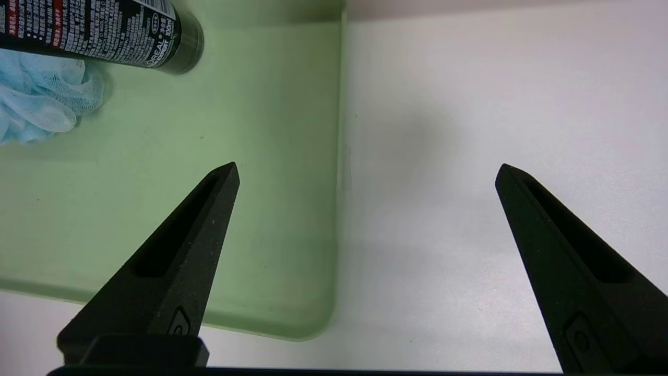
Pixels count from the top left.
> Checking: how far is point (176,201) from my camera right now (inches)? No need to be exact.
11 inches
> Who's closer to the camera, point (619,176) or point (78,79)?
point (619,176)
> Say which is nearer to the lens: point (612,237) or point (188,93).
point (612,237)
> How far off is point (360,284) from whoever took this picture (inches)? No need to be exact.
10 inches
> Estimate how far from the lens point (595,53) is. [inches] No need to be exact.
8 inches
> How long would a straight line from point (612,237) to point (176,201) be (inches)? No need to be exact.
12 inches
> Please determine how far apart point (595,53) and point (188,93) are. [inches] No need to be exact.
11 inches
